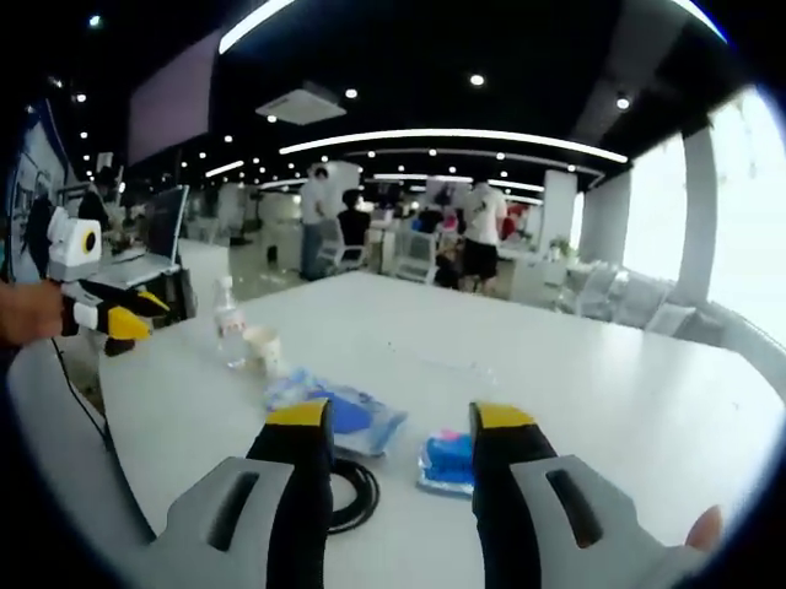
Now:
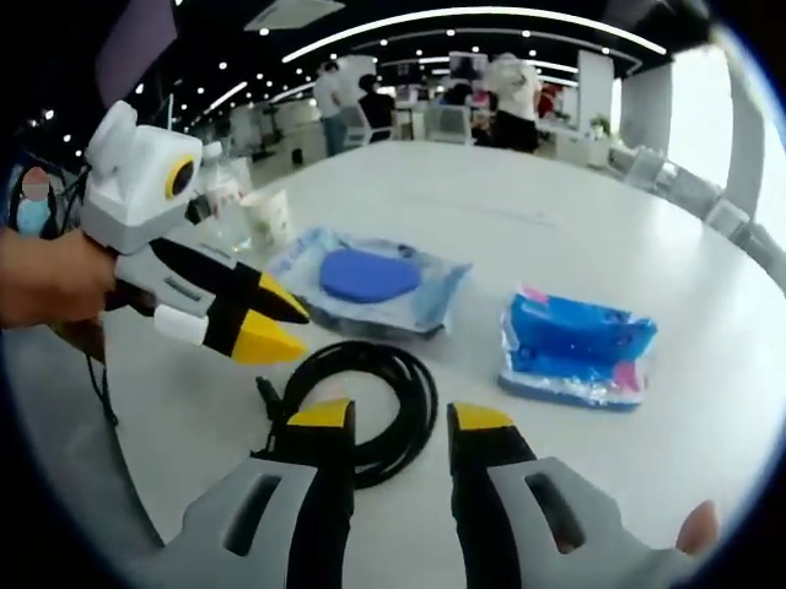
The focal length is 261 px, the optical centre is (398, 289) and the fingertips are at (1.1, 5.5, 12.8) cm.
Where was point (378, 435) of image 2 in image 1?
[344, 507]
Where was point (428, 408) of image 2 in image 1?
[373, 497]
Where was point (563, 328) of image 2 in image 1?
[459, 456]
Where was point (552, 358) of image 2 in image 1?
[452, 473]
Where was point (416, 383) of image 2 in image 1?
[367, 484]
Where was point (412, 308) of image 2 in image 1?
[366, 440]
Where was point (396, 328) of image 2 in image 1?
[355, 451]
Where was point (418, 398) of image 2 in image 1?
[368, 490]
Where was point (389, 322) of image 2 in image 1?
[352, 447]
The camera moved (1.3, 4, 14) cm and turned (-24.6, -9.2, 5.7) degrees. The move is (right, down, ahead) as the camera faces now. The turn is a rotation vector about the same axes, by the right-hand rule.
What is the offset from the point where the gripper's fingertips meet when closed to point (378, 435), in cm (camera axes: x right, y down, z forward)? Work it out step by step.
In image 1: (344, 507)
Lens distortion: too large to triangulate
Estimated depth ≈ 14.1 cm
Right of the camera ≈ -1.2 cm
Down from the camera ≈ 8.9 cm
From the fingertips = (right, down, depth) - fingertips = (-1.2, 8.9, 14.1) - (1.1, 5.5, 12.8) = (-2.3, 3.4, 1.3) cm
Between the fingers? no
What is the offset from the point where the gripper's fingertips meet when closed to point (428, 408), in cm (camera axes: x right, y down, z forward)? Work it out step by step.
In image 1: (373, 497)
Lens distortion: too large to triangulate
Estimated depth ≈ 15.8 cm
Right of the camera ≈ 2.0 cm
Down from the camera ≈ 7.8 cm
From the fingertips = (right, down, depth) - fingertips = (2.0, 7.8, 15.8) - (1.1, 5.5, 12.8) = (0.9, 2.3, 3.0) cm
Between the fingers? no
